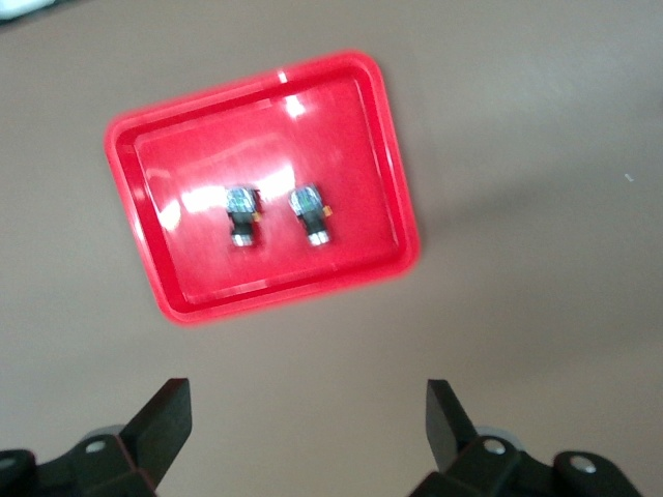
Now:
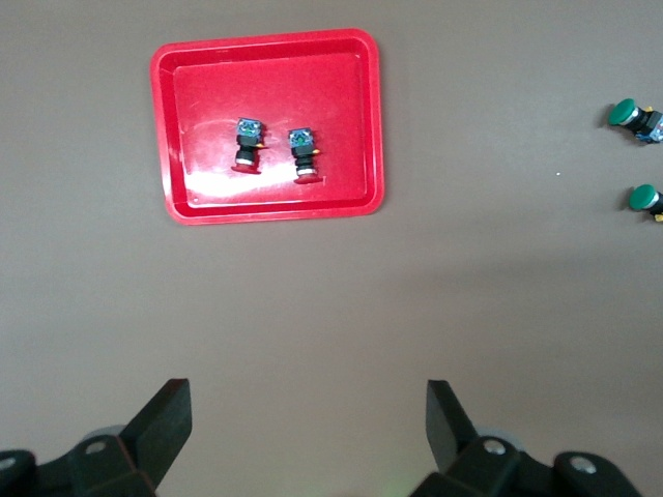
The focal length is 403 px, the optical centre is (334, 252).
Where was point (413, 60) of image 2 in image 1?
[427, 74]
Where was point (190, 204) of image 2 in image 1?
[187, 299]
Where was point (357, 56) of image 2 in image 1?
[357, 82]
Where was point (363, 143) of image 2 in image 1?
[382, 187]
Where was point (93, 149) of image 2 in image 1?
[60, 254]
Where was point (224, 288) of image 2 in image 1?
[247, 386]
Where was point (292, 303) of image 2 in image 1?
[331, 390]
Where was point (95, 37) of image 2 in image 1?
[33, 122]
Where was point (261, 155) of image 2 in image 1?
[261, 226]
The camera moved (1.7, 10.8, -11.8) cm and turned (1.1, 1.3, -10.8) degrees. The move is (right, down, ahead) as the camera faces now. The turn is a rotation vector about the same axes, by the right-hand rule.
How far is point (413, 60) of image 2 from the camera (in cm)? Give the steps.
In image 1: (427, 74)
Lens distortion: small
Without the rotation = (427, 74) rotated by (-1.1, -1.3, 10.8) degrees = (447, 103)
Shift in y = 103 - 60 = 43 px
Pixels from centre = 103 - 252 = -149 px
Depth = (focal length * move down - pixels from centre * move ahead) / shift = (403 * 10.8 - (-149) * (-11.8)) / 43 = (4352.4 - 1758.2) / 43 = 2594.2 / 43 = 60.3 cm
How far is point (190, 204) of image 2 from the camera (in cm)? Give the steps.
In image 1: (187, 299)
Lens distortion: small
Without the rotation = (187, 299) rotated by (-1.1, -1.3, 10.8) degrees = (169, 278)
Shift in y = 278 - 204 = 74 px
Pixels from centre = 278 - 252 = 26 px
Depth = (focal length * move down - pixels from centre * move ahead) / shift = (403 * 10.8 - 26 * (-11.8)) / 74 = (4352.4 - (-306.8)) / 74 = 4659.2 / 74 = 63.0 cm
